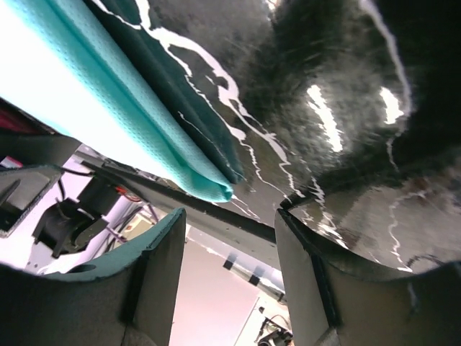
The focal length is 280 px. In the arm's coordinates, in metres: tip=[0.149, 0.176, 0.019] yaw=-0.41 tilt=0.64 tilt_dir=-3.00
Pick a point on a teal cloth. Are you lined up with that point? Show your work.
Teal cloth: at (98, 89)
Going straight down, the gripper lands at: (244, 189)
Error right in the picture ≈ -0.048 m
Error up in the picture ≈ 0.071 m
Picture right, in the arm's axes = (cos(yaw), sin(yaw)) = (cos(-0.41), sin(-0.41)) = (0.917, -0.399)
Picture up, in the arm's axes = (-sin(yaw), cos(yaw)) = (0.399, 0.917)
Move = error right * picture right + error up * picture up = -0.048 * (0.917, -0.399) + 0.071 * (0.399, 0.917) = (-0.016, 0.084) m
New position = tip + move = (0.149, 0.176) + (-0.016, 0.084) = (0.133, 0.260) m
Distance to move = sqrt((-0.016)^2 + 0.084^2) = 0.086 m
Lined up (within 0.02 m)? 0.086 >= 0.02, so no
